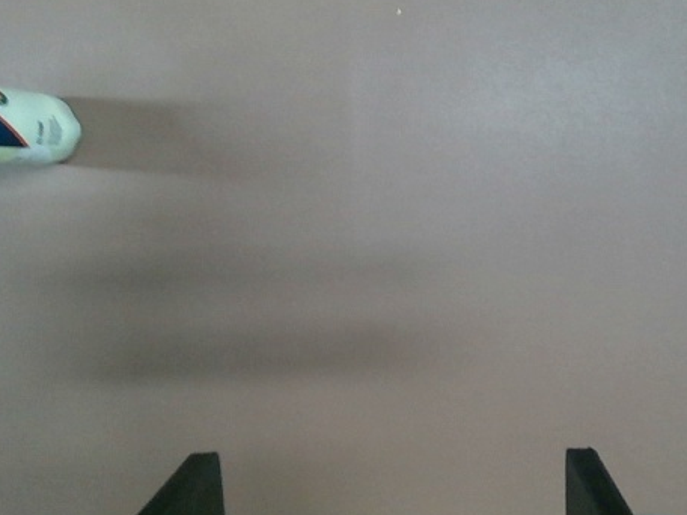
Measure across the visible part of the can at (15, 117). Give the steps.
True span ~ 6.8 cm
Edges: (15, 89), (15, 161)
Span in the image = 161 - 89 = 72 px
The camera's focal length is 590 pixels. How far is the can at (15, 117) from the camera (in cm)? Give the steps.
Distance from the camera = focal length * true span / span in the image = 590 * 6.8 / 72 = 55.7 cm
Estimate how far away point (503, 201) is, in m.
0.634
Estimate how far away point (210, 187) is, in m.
0.641
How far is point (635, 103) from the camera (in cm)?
61.4
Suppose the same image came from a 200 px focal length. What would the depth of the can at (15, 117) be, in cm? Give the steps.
Distance from the camera = focal length * true span / span in the image = 200 * 6.8 / 72 = 18.9 cm
